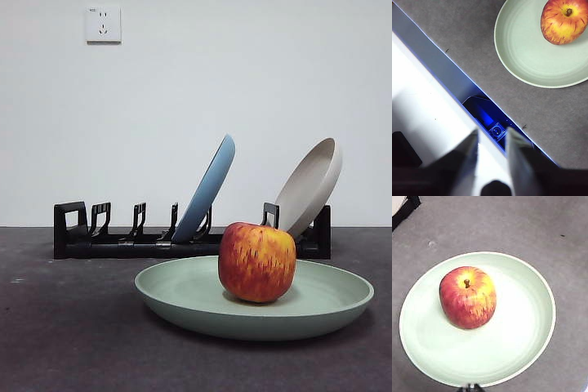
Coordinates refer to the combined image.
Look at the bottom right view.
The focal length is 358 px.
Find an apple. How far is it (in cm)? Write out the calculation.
Location: (468, 297)
Opposite edges: (468, 266), (468, 329)
Size in pixels = 329 - 266 = 63 px
True size ~ 7.9 cm
Distance = focal length * true size / size in pixels = 358 * 7.9 / 63 = 44.9 cm
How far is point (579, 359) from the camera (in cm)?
43.1
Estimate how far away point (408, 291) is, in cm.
52.6
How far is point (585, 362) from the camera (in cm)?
42.8
